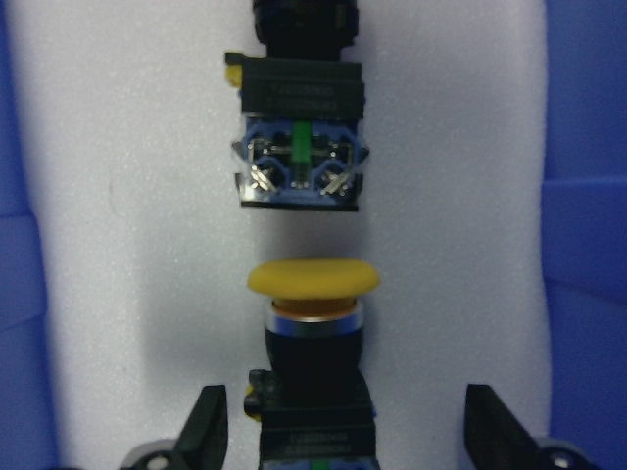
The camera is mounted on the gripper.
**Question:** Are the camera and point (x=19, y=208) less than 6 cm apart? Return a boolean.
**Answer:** False

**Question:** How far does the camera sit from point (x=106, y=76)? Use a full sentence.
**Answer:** Point (x=106, y=76) is at a depth of 14.6 cm.

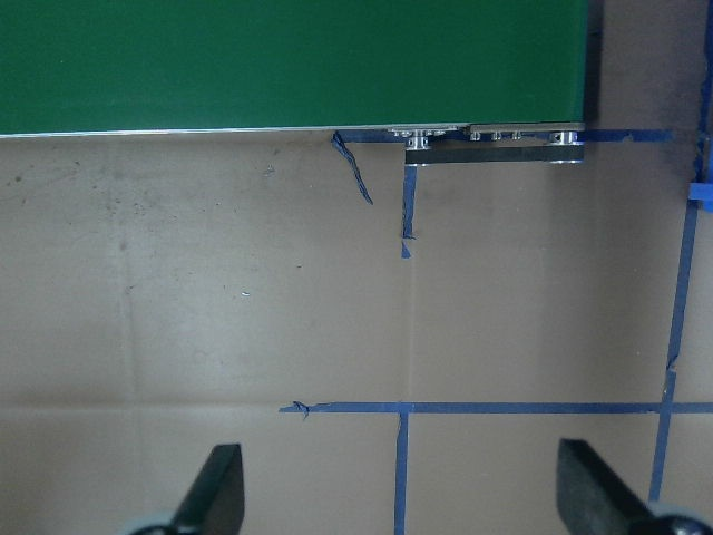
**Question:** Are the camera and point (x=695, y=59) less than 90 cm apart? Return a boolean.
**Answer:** True

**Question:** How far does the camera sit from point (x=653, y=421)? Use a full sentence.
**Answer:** Point (x=653, y=421) is at a depth of 47.6 cm.

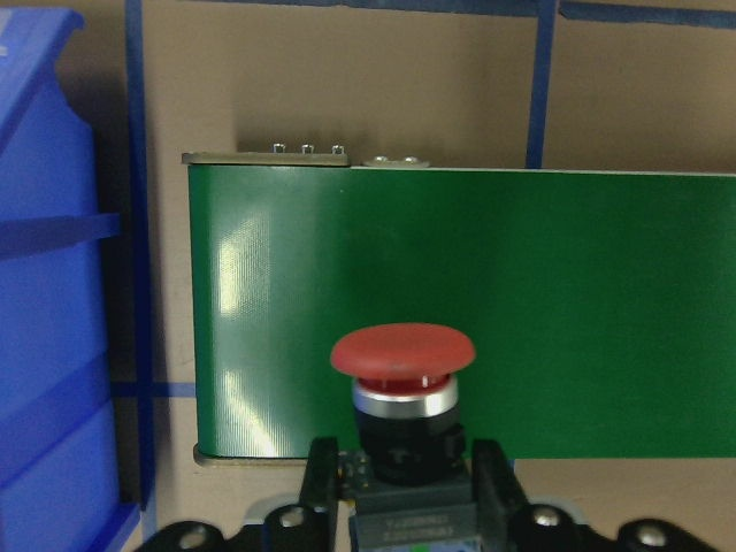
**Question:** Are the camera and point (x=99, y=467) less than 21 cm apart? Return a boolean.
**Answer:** False

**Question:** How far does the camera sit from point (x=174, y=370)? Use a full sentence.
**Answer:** Point (x=174, y=370) is at a depth of 34.4 cm.

